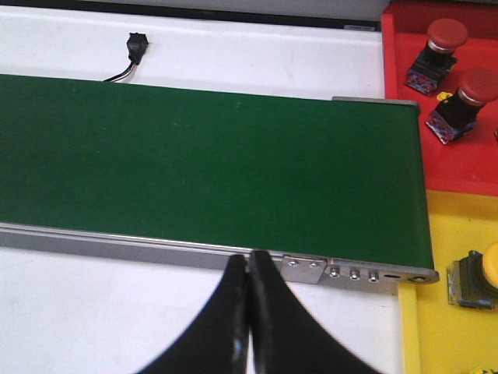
Seen from the wrist camera, the red button near (x=448, y=34) is offset from the fingertips by 19.2 centimeters right.
Before approaching the yellow tray near (x=448, y=339), the arm must first move 16.3 centimeters right and 16.6 centimeters down.
From the end effector fingertips to the red tray near (x=464, y=165) it is 35.7 centimeters.
